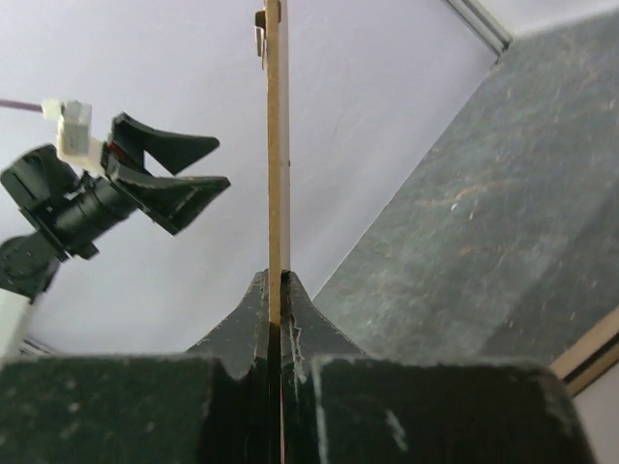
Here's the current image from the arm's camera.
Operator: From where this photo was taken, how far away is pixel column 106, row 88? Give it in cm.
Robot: 70.8 cm
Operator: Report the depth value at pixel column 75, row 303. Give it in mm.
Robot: 791 mm
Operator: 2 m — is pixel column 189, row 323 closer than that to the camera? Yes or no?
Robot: yes
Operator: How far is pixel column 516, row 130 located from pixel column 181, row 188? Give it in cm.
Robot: 45.1 cm
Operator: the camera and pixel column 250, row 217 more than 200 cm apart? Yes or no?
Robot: no
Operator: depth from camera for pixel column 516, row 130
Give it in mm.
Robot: 585 mm
